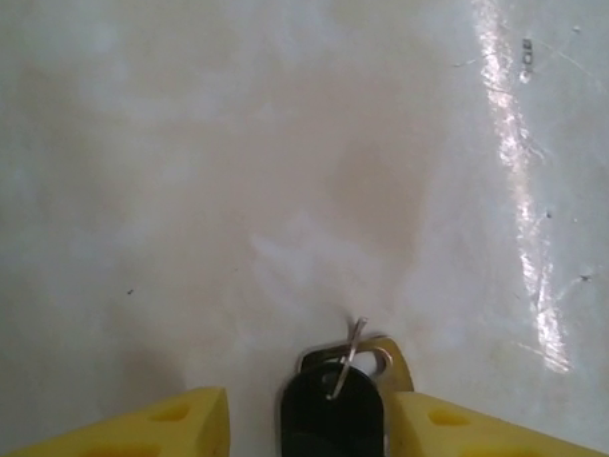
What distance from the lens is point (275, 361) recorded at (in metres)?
0.114

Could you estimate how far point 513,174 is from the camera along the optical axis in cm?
11.4

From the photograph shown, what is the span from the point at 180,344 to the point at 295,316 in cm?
2.5

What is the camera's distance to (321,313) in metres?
0.114

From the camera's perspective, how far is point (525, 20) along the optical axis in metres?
0.111

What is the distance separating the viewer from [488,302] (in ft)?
0.379

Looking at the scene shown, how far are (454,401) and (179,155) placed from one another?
8.1 centimetres

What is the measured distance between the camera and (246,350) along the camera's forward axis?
11.4cm

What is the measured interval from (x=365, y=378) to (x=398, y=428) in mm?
23

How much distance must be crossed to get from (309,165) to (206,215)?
0.024 m

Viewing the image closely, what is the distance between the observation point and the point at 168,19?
0.353 ft

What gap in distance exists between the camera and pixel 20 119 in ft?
0.354

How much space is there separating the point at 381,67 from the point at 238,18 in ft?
0.103

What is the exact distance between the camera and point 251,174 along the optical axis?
111 millimetres

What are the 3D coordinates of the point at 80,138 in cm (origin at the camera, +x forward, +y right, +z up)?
(10.9, -4.6, 1.9)

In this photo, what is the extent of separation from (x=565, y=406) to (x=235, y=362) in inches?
2.96

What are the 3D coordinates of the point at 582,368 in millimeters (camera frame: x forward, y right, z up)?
(118, 63, -32)

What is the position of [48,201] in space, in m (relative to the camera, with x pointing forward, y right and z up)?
(0.109, -0.053, 0.006)
